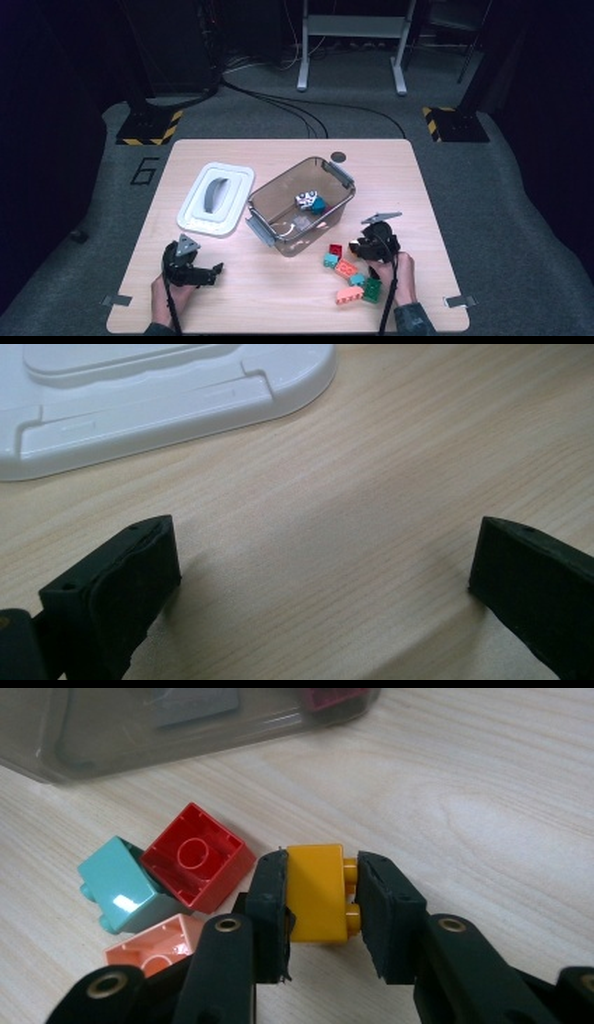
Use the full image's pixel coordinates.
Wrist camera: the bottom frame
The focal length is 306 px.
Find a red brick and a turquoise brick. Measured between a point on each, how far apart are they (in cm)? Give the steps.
Red brick: at (196, 856), depth ≈ 12.2 cm
Turquoise brick: at (119, 884), depth ≈ 10.8 cm
Gap across the image ≈ 2.5 cm
Depth gap = 12.2 - 10.8 = 1.4 cm
Distance = √(gap across the image² + depth gap²) = √(2.5² + 1.4²) = 2.9 cm
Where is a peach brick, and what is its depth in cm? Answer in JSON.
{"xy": [150, 946], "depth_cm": 11.2}
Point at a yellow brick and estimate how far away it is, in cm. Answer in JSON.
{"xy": [315, 891], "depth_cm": 9.2}
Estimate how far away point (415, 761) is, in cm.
14.3
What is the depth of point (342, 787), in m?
0.14
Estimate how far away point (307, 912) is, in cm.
9.0
